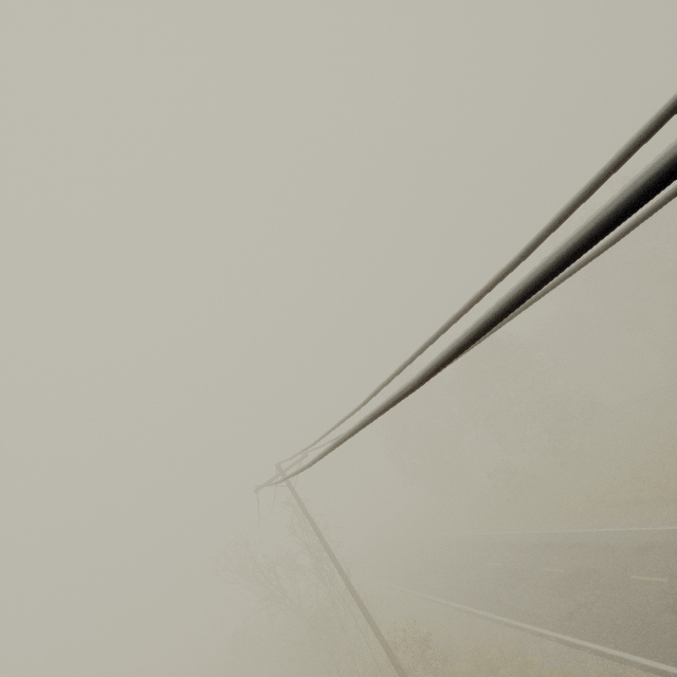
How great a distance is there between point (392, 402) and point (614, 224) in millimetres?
1724

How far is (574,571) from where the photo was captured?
16938 mm

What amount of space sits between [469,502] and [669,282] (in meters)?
30.2

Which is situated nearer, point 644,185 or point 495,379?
point 644,185

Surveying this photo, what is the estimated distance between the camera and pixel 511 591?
1866 centimetres

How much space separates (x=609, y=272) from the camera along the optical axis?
1240 inches

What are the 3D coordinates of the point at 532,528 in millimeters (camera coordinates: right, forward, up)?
(13879, 24203, -13576)

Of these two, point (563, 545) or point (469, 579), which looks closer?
point (563, 545)

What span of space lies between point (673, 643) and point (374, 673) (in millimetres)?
12675

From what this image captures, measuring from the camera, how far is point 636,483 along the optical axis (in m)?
21.3

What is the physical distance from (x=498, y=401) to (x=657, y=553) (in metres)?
22.2

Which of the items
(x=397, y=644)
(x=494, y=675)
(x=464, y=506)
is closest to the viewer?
(x=494, y=675)

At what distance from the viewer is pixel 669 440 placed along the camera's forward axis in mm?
22984

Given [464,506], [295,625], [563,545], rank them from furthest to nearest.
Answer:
[464,506], [295,625], [563,545]

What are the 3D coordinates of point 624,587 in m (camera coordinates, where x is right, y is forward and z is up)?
(12.01, 14.21, -10.46)

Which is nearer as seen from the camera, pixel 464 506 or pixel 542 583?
pixel 542 583

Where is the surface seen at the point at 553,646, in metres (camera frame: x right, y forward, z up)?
(8.91, 14.02, -12.77)

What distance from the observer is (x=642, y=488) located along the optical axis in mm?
20281

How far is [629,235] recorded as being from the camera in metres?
33.7

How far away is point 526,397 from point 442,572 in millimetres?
20461

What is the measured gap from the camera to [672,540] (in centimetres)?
1509

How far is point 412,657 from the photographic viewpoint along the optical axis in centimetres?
1625
